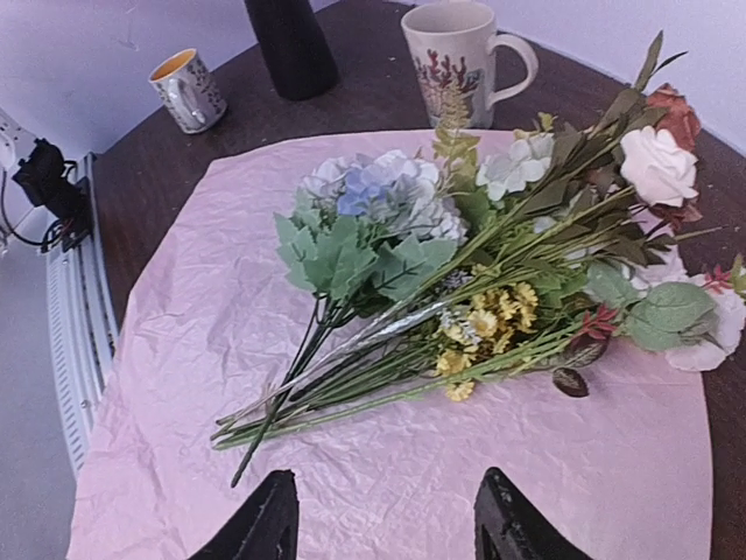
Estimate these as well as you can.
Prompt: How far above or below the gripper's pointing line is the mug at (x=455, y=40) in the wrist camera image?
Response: Roughly 0.159 m up.

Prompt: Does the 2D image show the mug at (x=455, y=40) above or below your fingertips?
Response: The mug at (x=455, y=40) appears above the fingertips in the 2D image.

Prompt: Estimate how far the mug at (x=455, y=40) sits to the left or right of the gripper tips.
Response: For the mug at (x=455, y=40): 0.066 m to the right.

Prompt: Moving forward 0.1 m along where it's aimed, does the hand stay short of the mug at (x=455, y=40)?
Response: yes

